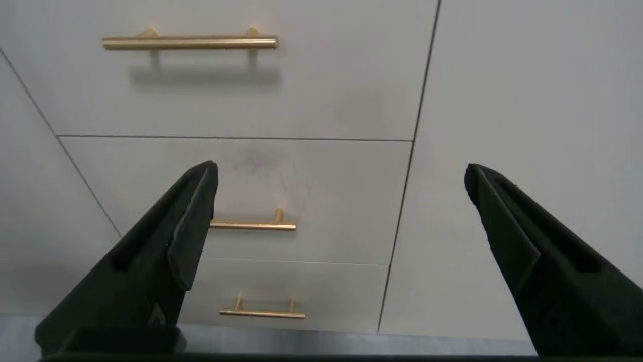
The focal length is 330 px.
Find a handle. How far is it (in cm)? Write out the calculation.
Location: (146, 41)
Opposite edges: (102, 41), (277, 38)
Size in pixels = √((277 - 102)² + (41 - 38)²) = 175 px
True size ≈ 15.1 cm
Depth = focal length × true size / size in pixels = 330 × 15.1 / 175 = 28.5 cm
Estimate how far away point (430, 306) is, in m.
0.576
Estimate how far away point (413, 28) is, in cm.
28.6
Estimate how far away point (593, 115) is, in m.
0.344
